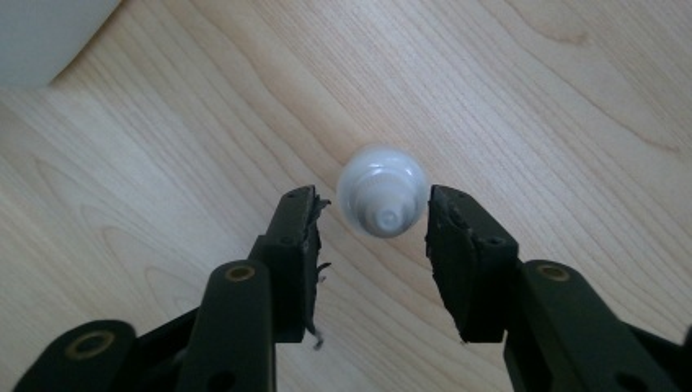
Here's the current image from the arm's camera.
(1) How far from the camera would you say pixel (x=312, y=72) is (m)?
Solution: Around 0.157 meters
(2) Estimate how far pixel (x=312, y=72) lies from pixel (x=232, y=196) in the physical scene. Give it in m.
Solution: Around 0.069 meters
(3) How far into the scene is pixel (x=147, y=155), counting from the camera (m)?
Solution: Around 0.169 meters
(4) Does pixel (x=585, y=20) sit beyond the 0.2 meters mark from the camera? Answer yes or no.
Solution: No
